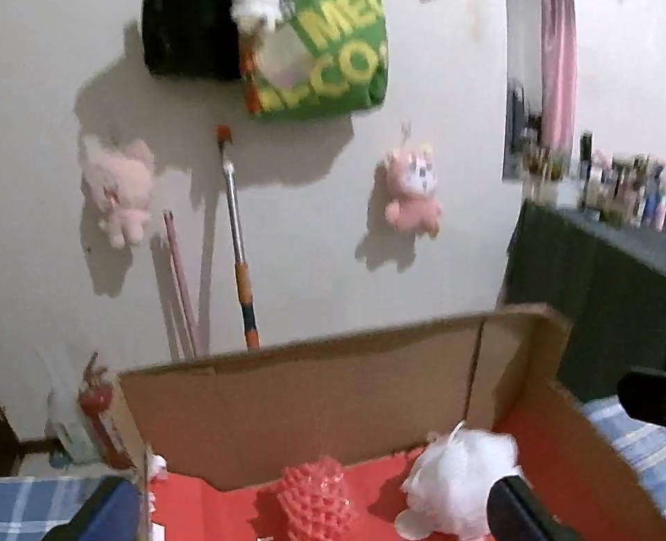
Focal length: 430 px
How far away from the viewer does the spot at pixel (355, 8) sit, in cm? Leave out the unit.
80.2
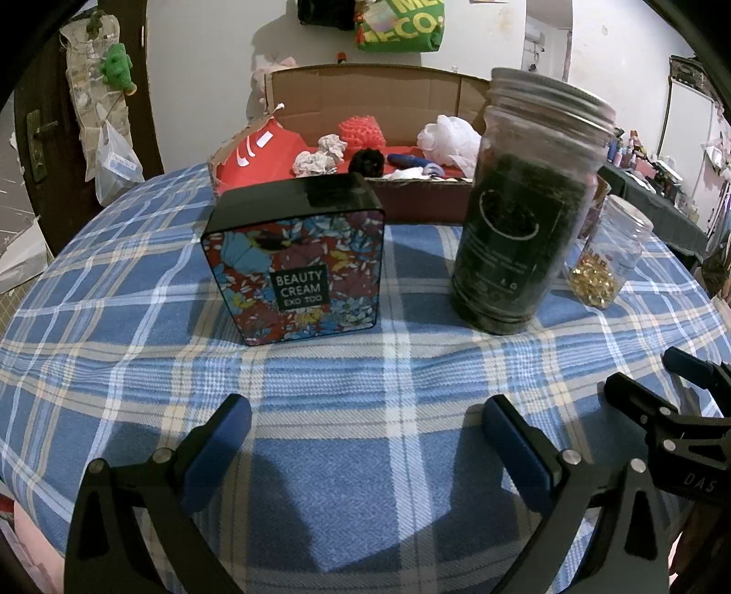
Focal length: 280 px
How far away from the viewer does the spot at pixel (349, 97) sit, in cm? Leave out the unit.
31.3
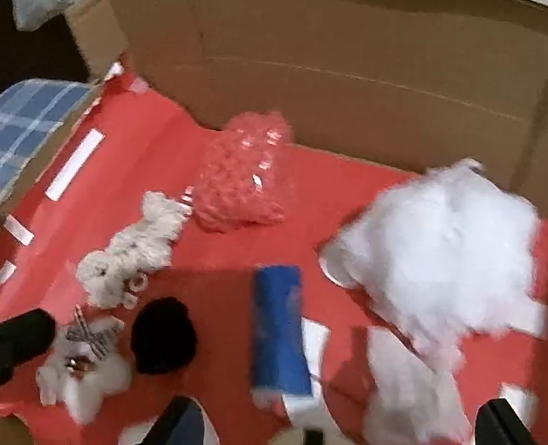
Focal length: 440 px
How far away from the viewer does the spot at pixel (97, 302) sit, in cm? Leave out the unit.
24.8
